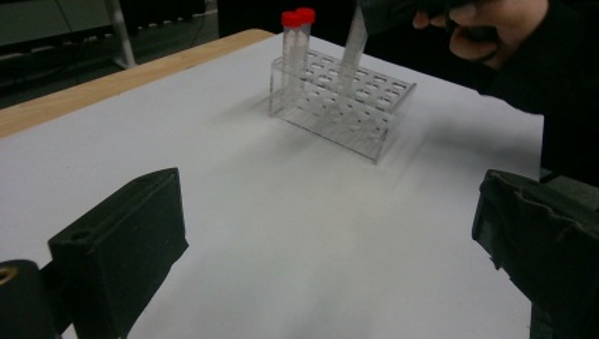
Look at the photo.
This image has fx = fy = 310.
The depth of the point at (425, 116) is 44.7 centimeters.
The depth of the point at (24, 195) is 26.9 centimeters.
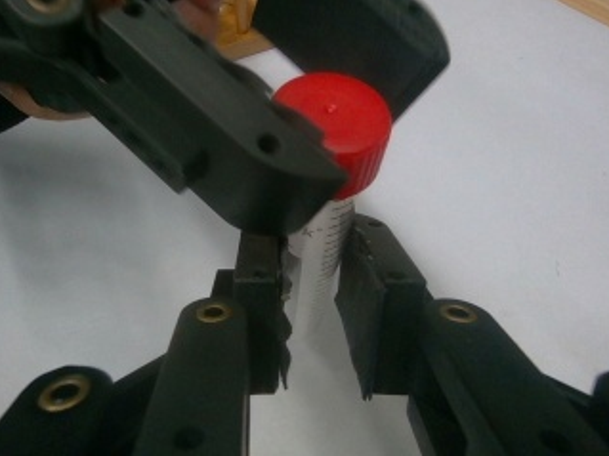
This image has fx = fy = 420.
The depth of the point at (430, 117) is 29.4 centimeters.
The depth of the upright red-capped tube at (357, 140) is 6.8 centimeters.
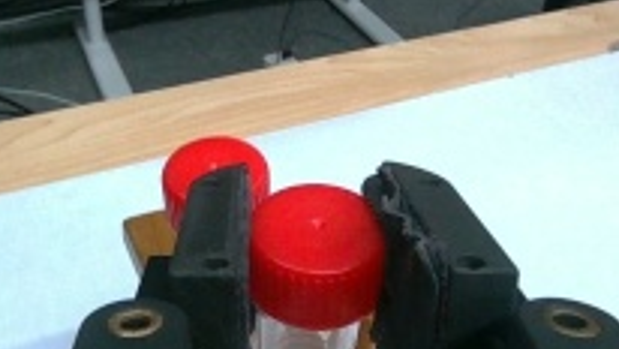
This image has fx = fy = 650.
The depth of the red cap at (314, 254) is 8.6 centimeters.
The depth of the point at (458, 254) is 7.7 centimeters.
